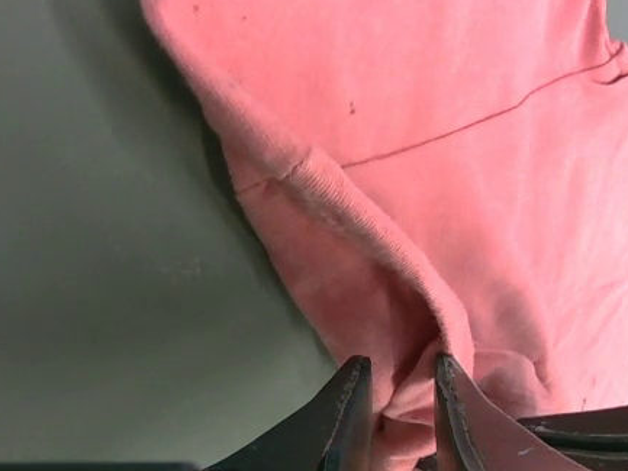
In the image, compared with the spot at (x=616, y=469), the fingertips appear higher.
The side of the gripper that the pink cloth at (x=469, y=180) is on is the right.
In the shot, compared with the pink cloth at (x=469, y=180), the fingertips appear lower.
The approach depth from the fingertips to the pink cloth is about 76 mm.
